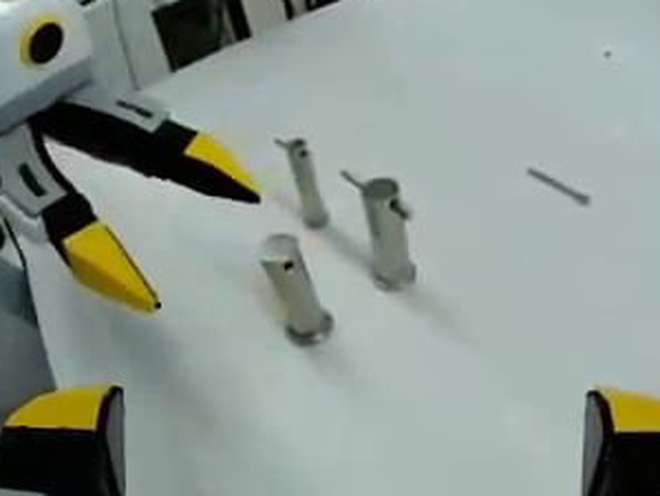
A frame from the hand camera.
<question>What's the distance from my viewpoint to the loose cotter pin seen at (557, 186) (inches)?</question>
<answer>11.6 inches</answer>
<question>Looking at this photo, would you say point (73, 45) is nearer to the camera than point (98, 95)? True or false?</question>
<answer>true</answer>
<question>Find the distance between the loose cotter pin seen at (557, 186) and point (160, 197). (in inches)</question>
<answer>12.5 inches</answer>
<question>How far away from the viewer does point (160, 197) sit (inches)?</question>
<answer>15.2 inches</answer>
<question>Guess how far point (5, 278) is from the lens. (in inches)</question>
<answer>13.1 inches</answer>
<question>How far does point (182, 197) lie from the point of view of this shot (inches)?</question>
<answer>15.0 inches</answer>
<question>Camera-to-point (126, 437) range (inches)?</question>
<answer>8.8 inches</answer>
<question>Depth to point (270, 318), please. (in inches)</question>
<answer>10.6 inches</answer>
